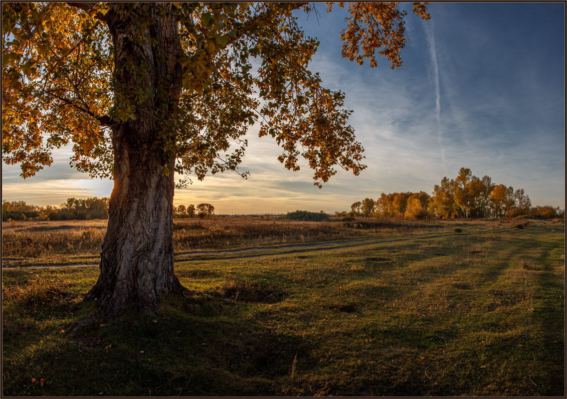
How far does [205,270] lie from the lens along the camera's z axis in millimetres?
11727

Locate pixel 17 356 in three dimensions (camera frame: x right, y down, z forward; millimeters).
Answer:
(-4402, 2601, 4762)

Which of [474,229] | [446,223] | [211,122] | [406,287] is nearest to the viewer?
[211,122]

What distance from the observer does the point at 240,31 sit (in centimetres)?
482

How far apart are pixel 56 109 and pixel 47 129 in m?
1.12

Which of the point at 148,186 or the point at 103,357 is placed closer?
the point at 103,357

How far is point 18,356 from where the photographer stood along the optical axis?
188 inches

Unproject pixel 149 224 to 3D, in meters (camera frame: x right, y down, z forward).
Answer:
(-3.10, 0.57, 6.66)

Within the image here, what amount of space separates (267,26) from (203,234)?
22159mm

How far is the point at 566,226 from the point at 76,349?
9369 mm

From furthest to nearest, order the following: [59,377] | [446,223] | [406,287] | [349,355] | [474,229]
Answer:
[446,223] → [474,229] → [406,287] → [349,355] → [59,377]

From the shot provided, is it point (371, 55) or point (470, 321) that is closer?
point (470, 321)

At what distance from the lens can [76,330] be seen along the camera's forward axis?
18.6ft

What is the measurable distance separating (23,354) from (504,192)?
309ft

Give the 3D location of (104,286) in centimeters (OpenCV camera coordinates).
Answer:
(-414, 202, 669)

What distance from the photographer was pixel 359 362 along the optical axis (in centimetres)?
532

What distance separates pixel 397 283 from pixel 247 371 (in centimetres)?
755

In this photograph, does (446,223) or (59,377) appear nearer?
(59,377)

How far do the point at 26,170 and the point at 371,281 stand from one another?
1232 centimetres

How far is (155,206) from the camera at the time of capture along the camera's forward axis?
6797mm

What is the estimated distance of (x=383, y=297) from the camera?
9.16 metres

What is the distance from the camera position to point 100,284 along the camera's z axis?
6906 mm

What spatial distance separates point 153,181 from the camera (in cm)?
672
